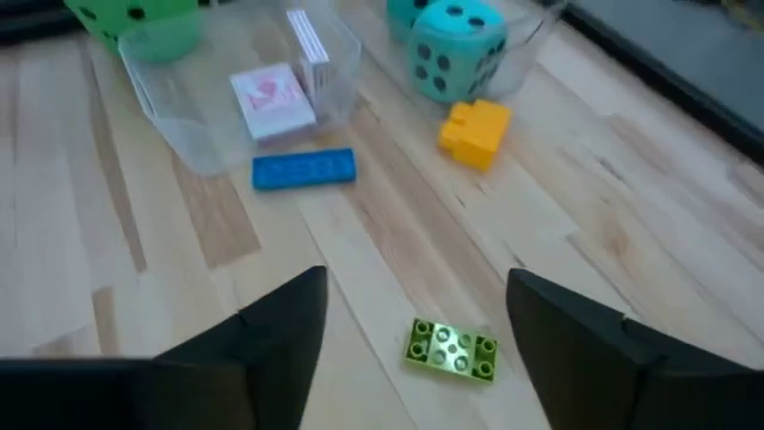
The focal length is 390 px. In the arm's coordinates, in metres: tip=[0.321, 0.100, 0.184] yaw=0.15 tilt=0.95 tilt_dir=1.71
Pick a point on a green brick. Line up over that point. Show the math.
Green brick: at (451, 350)
Where the gripper would land: (391, 399)
Gap right in the picture ≈ 0.042 m
Gap up in the picture ≈ 0.030 m
Picture right, in the arm's axes = (cos(yaw), sin(yaw)) = (cos(0.15), sin(0.15)) = (0.989, 0.149)
Picture up, in the arm's axes = (-sin(yaw), cos(yaw)) = (-0.149, 0.989)
Move = gap right × picture right + gap up × picture up = 0.042 × (0.989, 0.149) + 0.030 × (-0.149, 0.989) = (0.037, 0.036) m
Target = tip + move = (0.321, 0.100) + (0.037, 0.036) = (0.358, 0.136) m
Distance to move = √(0.037² + 0.036²) = 0.052 m
Lined up already (within 0.02 m)? 0.052 ≥ 0.02, so no
